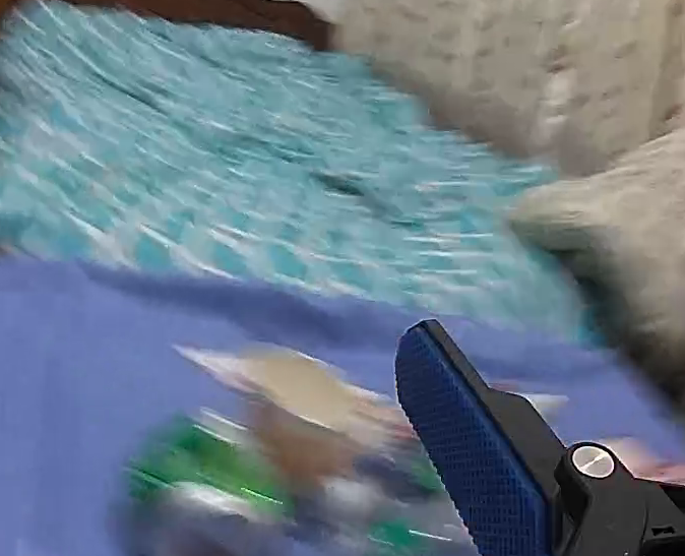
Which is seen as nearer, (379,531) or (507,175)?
(379,531)

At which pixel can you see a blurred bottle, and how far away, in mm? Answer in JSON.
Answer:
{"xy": [382, 552], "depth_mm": 325}

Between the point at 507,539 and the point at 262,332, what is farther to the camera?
the point at 262,332

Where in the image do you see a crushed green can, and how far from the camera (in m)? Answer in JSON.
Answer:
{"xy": [203, 508], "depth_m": 0.300}

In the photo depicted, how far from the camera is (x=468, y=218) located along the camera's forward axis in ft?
3.806

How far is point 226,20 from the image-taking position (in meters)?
2.178

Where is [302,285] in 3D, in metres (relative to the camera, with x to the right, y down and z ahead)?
(-0.049, 0.008, 0.765)

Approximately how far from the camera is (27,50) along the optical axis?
159.3 centimetres

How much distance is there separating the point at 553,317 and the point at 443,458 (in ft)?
2.870

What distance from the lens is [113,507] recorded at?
338 mm

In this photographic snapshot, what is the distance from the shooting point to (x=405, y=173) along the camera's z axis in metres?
1.480

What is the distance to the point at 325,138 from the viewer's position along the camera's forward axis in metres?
1.620

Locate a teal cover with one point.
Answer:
(220, 150)

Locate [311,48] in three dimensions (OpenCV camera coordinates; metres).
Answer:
(-0.102, -0.926, 2.428)

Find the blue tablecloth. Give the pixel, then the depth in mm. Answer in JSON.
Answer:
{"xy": [5, 395], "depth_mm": 391}

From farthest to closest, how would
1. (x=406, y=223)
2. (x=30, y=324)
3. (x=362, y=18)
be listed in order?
(x=362, y=18) > (x=406, y=223) > (x=30, y=324)

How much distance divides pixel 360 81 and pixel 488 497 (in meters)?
2.330

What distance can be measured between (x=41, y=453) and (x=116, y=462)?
49 millimetres

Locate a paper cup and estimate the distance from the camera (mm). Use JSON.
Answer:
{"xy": [294, 400], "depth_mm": 375}

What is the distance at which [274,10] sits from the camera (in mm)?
2299

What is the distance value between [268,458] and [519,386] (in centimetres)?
37.5

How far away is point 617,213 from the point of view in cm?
91.1
